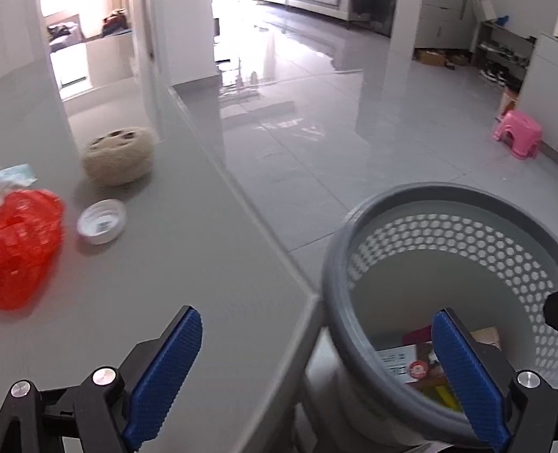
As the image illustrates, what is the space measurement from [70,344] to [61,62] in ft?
2.79

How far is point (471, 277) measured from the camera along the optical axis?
0.34 metres

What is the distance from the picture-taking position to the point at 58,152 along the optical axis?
331 millimetres

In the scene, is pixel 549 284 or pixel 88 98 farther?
pixel 88 98

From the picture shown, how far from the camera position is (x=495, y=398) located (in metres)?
0.06

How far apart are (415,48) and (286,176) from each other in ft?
8.56

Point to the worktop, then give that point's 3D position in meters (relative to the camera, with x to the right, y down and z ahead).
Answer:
[168,293], at (-0.072, 0.043, 0.200)

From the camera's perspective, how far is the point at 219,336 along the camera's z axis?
7.10 inches

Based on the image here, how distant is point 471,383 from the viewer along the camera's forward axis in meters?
0.07

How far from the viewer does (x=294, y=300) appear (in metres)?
0.20

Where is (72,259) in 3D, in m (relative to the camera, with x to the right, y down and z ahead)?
(-0.162, 0.026, 0.218)

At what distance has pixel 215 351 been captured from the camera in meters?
0.17

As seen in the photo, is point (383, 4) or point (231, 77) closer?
point (231, 77)

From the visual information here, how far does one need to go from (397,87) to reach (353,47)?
3.896 feet

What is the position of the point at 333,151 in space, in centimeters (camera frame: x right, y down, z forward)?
(27.3, -38.5, 163.6)

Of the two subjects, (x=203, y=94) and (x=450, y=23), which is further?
(x=450, y=23)

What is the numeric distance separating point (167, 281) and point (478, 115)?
2571 millimetres

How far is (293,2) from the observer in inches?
174.79
